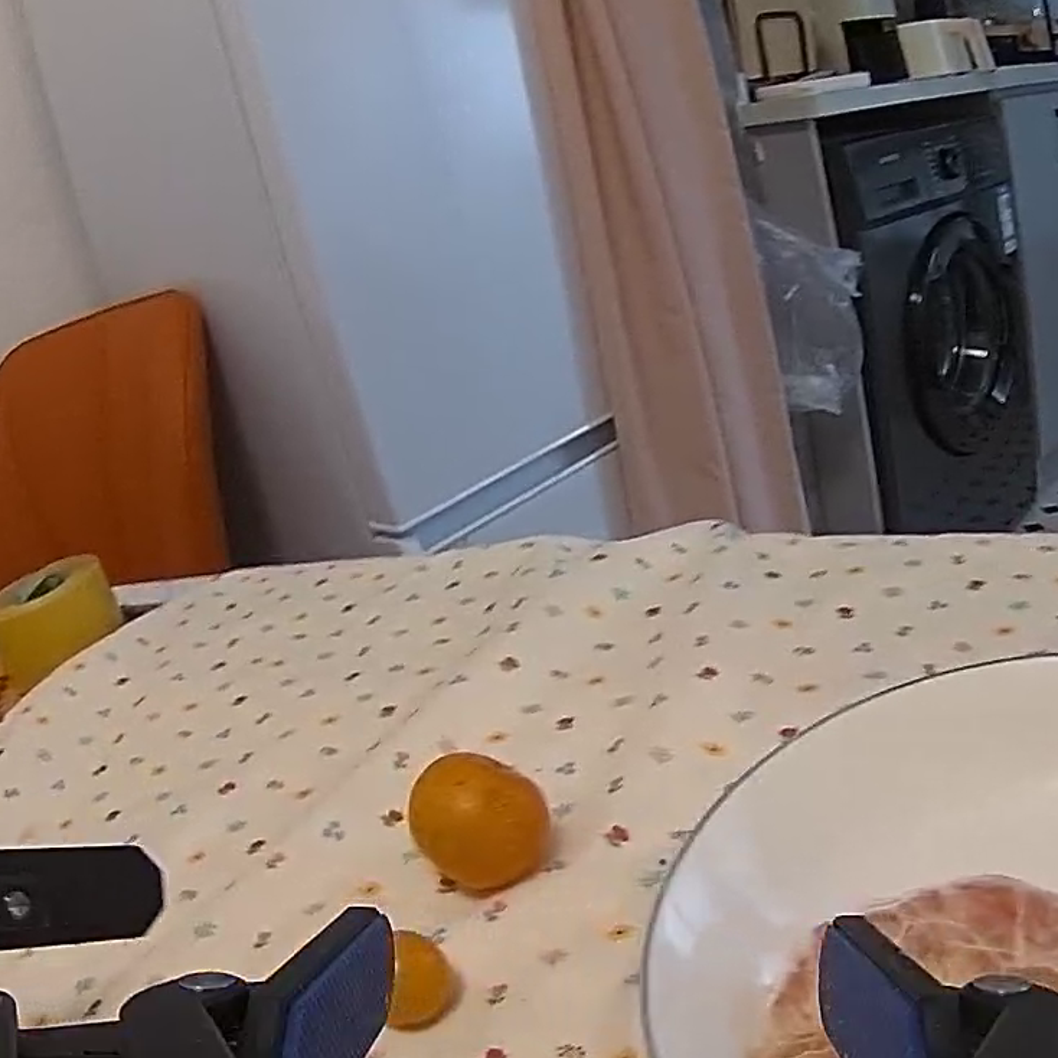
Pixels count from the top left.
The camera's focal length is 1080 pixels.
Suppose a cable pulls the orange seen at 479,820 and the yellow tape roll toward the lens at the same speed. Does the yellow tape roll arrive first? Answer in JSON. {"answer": "no"}
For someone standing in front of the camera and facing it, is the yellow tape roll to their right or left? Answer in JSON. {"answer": "right"}
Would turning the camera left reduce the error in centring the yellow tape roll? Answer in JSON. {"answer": "yes"}
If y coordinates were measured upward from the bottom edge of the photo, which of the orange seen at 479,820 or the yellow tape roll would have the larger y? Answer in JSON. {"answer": "the yellow tape roll"}
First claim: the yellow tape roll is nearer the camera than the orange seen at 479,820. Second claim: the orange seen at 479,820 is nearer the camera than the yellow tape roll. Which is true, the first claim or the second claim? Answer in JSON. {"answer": "the second claim"}
